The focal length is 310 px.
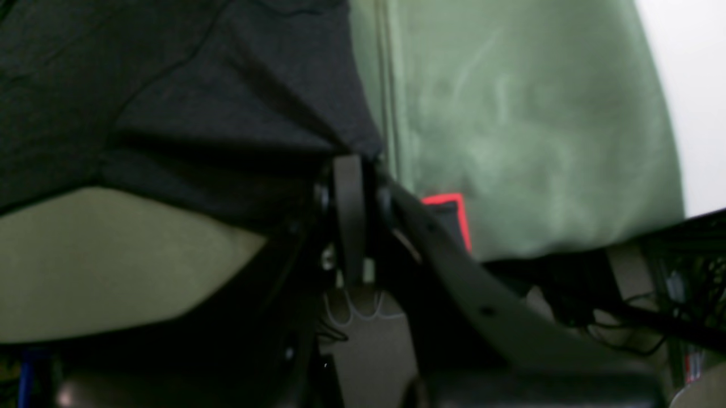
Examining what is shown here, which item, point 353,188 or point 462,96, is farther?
point 462,96

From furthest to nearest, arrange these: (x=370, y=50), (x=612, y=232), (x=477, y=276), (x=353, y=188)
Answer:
(x=370, y=50)
(x=612, y=232)
(x=353, y=188)
(x=477, y=276)

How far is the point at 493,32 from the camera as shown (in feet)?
0.707

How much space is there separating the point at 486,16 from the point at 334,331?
2.873ft

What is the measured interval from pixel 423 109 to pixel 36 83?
0.972 feet

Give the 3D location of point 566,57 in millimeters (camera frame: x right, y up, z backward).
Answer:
(134, 97, -204)

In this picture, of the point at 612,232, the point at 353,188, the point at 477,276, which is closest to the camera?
the point at 477,276

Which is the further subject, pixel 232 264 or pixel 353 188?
pixel 232 264

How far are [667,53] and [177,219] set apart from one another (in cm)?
35.7

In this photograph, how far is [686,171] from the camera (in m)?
0.188

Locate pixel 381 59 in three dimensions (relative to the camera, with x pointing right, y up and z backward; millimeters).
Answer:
(13, 105, -225)

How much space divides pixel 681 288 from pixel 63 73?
1156 mm

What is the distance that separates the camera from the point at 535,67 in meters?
0.207

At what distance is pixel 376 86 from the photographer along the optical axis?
22.3 cm

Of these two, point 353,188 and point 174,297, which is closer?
point 353,188

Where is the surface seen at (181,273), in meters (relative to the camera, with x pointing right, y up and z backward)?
(-0.135, -0.051, -0.229)

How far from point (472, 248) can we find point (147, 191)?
0.221 meters

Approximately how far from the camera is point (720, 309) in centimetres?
72.1

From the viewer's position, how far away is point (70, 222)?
0.243m

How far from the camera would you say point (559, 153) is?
198 mm

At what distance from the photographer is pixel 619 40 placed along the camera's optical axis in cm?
19.9

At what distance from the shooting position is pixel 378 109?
0.220m

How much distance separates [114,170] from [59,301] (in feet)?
0.391
